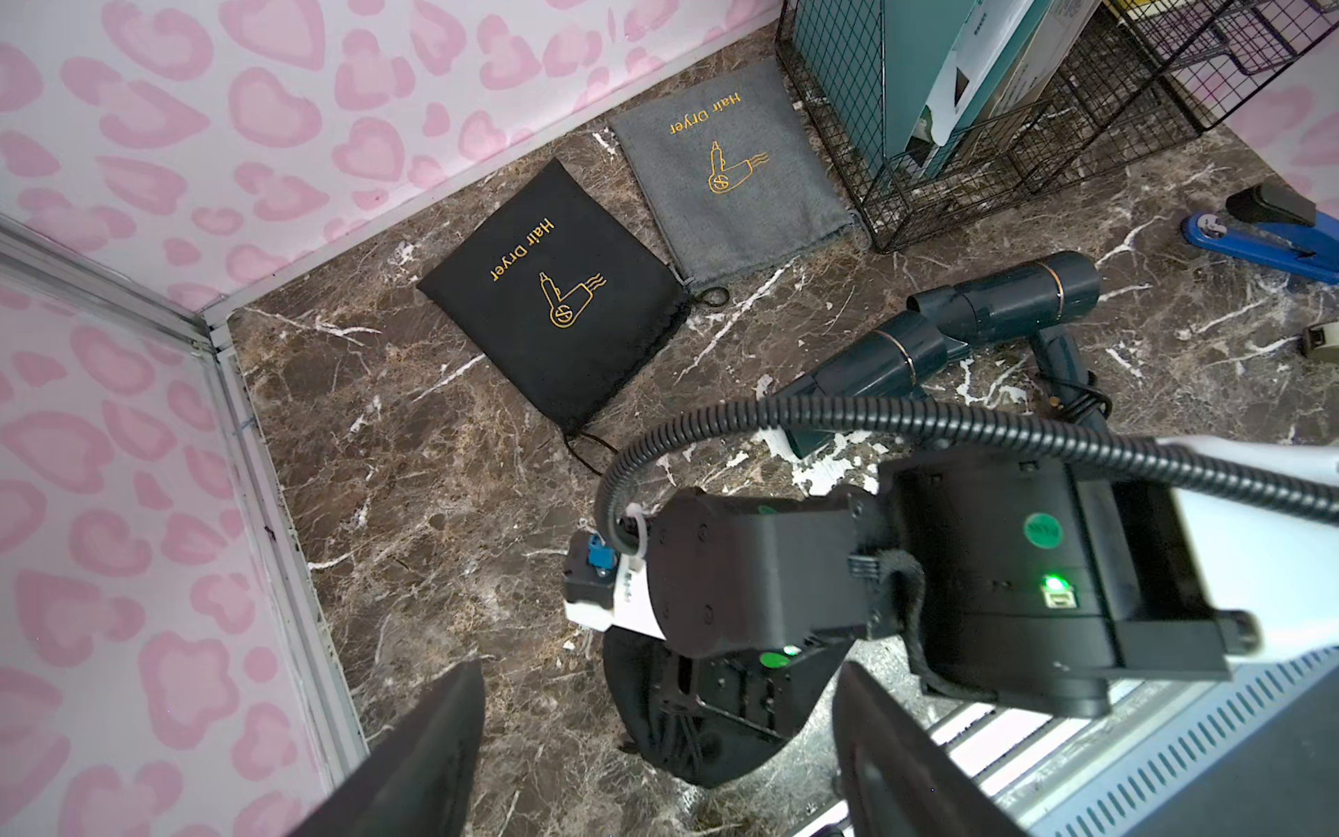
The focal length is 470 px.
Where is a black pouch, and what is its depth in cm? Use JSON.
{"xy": [551, 286], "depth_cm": 51.5}
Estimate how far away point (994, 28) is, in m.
0.37
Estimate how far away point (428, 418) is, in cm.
49.6
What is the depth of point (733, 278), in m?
0.52
